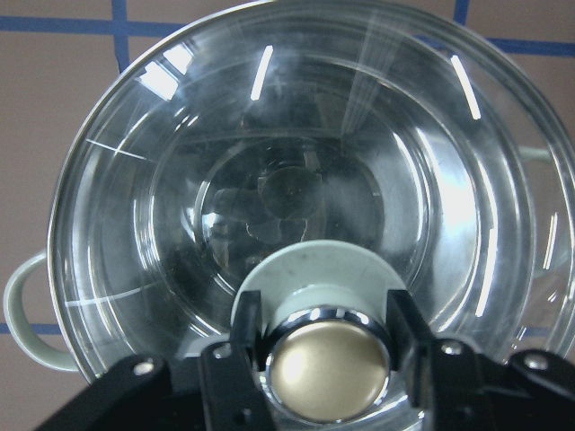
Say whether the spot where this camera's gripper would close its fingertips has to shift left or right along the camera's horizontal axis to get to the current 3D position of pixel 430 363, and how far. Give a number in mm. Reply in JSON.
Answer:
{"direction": "right", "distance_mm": 23}

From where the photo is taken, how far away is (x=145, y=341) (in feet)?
0.773

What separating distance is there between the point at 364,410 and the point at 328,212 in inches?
6.61

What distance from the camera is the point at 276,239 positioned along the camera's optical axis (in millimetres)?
295

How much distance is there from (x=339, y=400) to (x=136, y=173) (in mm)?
157

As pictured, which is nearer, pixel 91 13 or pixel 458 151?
pixel 458 151

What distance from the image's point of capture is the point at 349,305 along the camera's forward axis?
14.8cm

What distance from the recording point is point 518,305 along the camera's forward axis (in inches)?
8.89

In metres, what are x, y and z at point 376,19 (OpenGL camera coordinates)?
(0.038, 0.091, -0.195)

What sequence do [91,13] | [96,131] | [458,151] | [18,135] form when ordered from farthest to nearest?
1. [18,135]
2. [91,13]
3. [458,151]
4. [96,131]

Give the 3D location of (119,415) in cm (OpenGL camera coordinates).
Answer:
(-3.7, -4.3, -8.9)

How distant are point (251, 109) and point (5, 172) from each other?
0.686 feet

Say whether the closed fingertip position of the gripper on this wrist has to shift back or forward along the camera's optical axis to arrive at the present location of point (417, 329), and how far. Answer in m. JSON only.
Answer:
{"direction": "back", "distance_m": 0.035}

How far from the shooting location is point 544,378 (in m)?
0.097

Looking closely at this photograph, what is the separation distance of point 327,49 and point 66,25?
0.656ft

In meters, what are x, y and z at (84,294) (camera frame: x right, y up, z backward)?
(-0.107, -0.041, -0.213)

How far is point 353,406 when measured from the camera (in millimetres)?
140

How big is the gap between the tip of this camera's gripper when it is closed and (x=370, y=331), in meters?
0.024

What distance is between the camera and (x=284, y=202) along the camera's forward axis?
0.293 m

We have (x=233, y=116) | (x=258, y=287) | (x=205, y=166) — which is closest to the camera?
(x=258, y=287)

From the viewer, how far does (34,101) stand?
0.306m

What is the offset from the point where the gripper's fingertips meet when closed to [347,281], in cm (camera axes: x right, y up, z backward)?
(0.9, 1.2, -0.7)

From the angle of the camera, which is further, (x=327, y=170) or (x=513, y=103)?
(x=327, y=170)

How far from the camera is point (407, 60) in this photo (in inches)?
8.22

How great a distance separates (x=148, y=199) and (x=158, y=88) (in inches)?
2.92

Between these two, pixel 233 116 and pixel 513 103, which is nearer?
pixel 513 103

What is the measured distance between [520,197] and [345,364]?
5.44 inches
